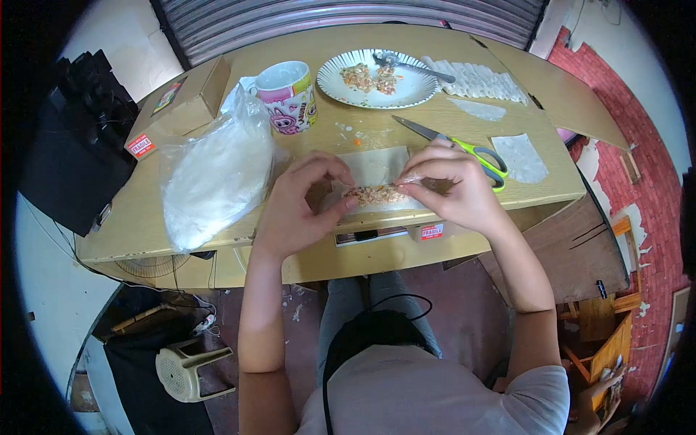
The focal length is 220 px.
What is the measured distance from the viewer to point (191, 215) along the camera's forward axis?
0.827ft

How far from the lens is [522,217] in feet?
1.604

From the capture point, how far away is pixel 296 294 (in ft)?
3.853

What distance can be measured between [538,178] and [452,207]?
245 mm

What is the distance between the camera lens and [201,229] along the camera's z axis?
0.825ft

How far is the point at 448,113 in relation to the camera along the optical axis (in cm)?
33.9

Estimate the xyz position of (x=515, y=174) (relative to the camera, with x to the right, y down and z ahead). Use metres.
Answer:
(0.261, -0.081, 0.295)

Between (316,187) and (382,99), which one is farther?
(382,99)

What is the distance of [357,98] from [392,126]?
9.0 centimetres

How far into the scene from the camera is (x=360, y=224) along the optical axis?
0.276 metres

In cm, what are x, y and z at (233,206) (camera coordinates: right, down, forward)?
(-16.3, -2.2, 25.8)

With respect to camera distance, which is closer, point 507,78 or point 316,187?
point 316,187

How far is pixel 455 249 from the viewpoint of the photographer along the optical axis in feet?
2.494

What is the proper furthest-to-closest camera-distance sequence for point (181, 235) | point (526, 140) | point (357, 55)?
1. point (357, 55)
2. point (526, 140)
3. point (181, 235)

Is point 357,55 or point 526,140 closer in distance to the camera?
point 526,140

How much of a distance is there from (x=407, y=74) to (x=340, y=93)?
5.92 inches

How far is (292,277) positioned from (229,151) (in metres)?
0.518

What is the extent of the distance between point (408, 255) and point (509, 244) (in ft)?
1.704

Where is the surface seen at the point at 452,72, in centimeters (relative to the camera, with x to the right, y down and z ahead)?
(20.6, -32.9, 37.0)

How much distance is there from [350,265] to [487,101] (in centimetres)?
61.2

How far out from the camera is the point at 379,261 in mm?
725

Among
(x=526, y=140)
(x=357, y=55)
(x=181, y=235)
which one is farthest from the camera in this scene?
(x=357, y=55)

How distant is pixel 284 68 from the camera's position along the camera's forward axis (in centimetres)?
27.0
